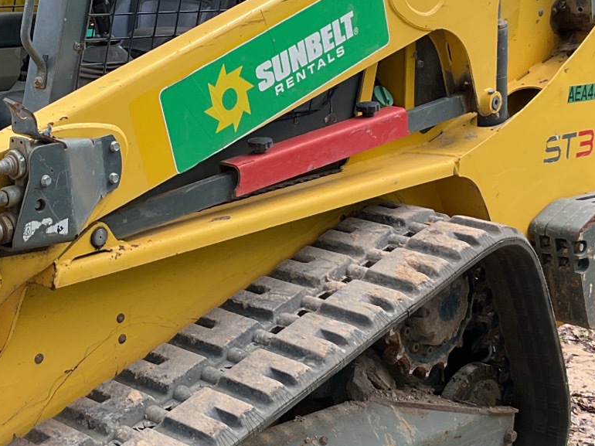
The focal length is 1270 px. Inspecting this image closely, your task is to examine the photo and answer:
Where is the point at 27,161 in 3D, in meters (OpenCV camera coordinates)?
(-0.55, -0.13, 2.53)

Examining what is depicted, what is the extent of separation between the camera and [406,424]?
352cm

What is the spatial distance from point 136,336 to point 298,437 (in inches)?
19.9

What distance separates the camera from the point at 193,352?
3076mm

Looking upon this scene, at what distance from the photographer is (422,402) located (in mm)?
3610

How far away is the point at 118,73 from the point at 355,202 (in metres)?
0.94

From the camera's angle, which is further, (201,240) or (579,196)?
(579,196)

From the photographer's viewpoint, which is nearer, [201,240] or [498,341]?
[201,240]

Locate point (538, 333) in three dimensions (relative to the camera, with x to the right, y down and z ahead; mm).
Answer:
(731, 336, 3975)

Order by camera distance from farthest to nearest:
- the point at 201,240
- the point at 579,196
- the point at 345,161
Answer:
the point at 579,196 → the point at 345,161 → the point at 201,240

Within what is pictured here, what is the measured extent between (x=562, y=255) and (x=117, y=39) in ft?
6.03

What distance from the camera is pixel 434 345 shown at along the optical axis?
3.79 meters

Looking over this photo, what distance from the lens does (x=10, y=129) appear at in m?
2.59

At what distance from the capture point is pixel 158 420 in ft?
9.33

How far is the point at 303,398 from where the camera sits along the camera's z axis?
301 cm

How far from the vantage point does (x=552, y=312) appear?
4.06 meters

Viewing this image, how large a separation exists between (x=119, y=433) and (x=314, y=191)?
0.92 meters

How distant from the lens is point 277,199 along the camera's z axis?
129 inches

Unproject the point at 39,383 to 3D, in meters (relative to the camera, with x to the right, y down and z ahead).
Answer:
(-0.59, 0.37, 2.85)

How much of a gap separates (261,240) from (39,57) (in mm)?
851

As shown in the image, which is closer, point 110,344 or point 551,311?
point 110,344

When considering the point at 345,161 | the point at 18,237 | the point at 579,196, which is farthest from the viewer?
the point at 579,196

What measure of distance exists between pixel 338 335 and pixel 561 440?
53.3 inches
